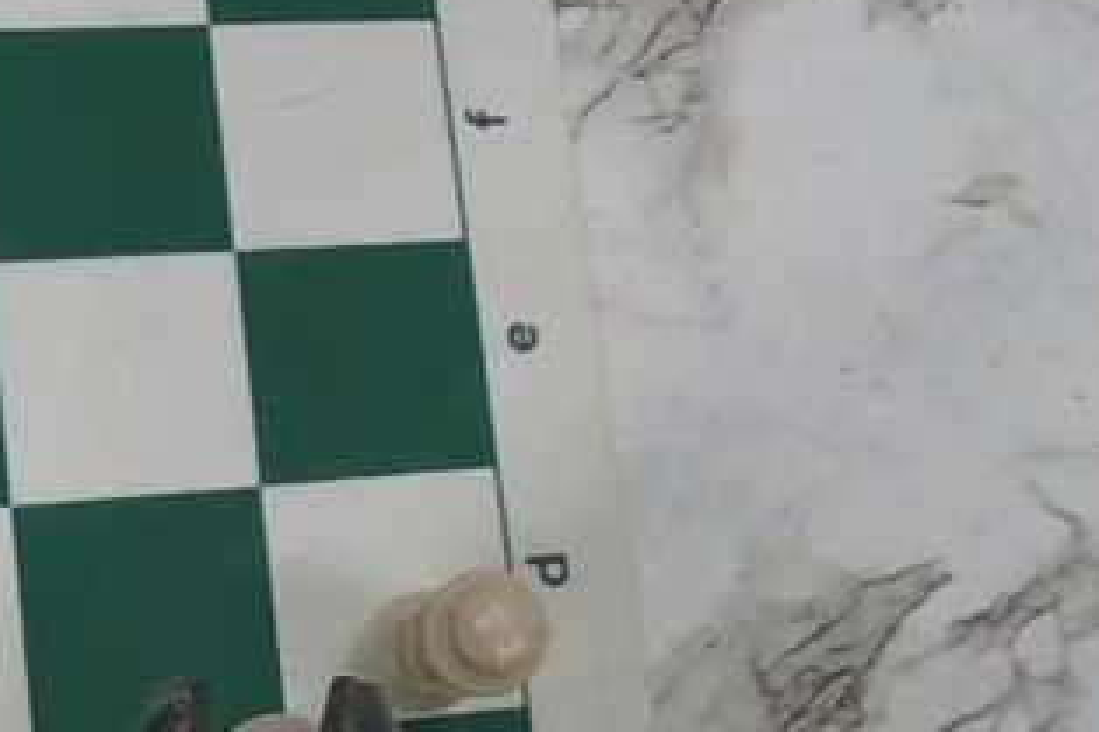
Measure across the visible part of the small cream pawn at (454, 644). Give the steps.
Actual size ~ 1.4 cm
Endpoints: (433, 592), (475, 696)
Apparent size = sqrt((475 - 433)**2 + (696 - 592)**2) = 112 px
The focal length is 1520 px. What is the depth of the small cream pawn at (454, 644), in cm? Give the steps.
Depth = focal length * actual size / apparent size = 1520 * 1.4 / 112 = 19.0 cm
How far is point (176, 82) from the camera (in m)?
0.236
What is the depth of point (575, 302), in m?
0.243
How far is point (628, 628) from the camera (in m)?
0.237
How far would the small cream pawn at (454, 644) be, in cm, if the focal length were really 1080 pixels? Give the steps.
Depth = focal length * actual size / apparent size = 1080 * 1.4 / 112 = 13.5 cm
